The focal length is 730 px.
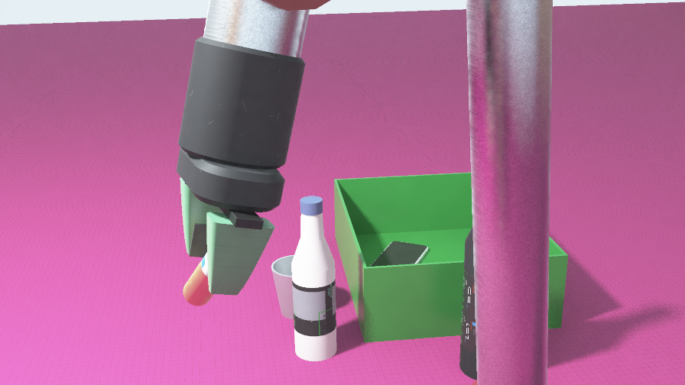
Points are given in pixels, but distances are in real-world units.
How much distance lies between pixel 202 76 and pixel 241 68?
2.8 cm

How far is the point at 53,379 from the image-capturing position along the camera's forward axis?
0.993 metres

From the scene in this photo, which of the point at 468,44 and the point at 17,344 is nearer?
the point at 468,44

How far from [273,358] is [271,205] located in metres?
0.618

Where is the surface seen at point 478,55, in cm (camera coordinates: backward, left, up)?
(-55.0, -10.3, 10.4)

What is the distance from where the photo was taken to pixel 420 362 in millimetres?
1019

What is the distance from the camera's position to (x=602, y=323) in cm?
111.2

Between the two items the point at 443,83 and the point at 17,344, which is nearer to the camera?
the point at 17,344

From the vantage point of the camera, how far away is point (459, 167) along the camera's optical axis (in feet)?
6.079

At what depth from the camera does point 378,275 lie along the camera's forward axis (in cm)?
103.6

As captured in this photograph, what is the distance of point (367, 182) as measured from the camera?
140.9 cm

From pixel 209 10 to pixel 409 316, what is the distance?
27.42 inches

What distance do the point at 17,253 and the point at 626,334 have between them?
3.574 ft

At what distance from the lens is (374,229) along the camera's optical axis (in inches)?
56.84

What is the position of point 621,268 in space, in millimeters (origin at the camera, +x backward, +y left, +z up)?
(-1290, -493, -134)

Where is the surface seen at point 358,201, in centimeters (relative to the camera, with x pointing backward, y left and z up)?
(-142.0, -3.2, -1.7)

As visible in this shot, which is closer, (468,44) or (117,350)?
(468,44)

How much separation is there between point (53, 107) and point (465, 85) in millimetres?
1528

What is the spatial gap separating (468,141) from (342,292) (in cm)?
98.3

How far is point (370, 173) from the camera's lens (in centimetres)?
181.7

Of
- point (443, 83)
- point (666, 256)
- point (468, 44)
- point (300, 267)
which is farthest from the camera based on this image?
point (443, 83)

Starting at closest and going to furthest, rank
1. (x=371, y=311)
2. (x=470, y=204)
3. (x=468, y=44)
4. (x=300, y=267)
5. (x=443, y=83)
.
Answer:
1. (x=468, y=44)
2. (x=300, y=267)
3. (x=371, y=311)
4. (x=470, y=204)
5. (x=443, y=83)

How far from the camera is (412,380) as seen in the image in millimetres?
977
